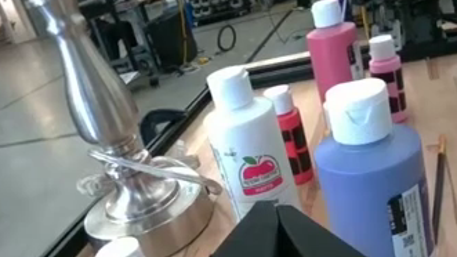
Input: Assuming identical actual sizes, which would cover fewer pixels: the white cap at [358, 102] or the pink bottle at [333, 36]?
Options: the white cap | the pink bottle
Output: the pink bottle
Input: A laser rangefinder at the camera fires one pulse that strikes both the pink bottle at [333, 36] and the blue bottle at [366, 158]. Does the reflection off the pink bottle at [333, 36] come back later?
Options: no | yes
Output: yes
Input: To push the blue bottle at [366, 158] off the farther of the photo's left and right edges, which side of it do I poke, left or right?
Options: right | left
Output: right
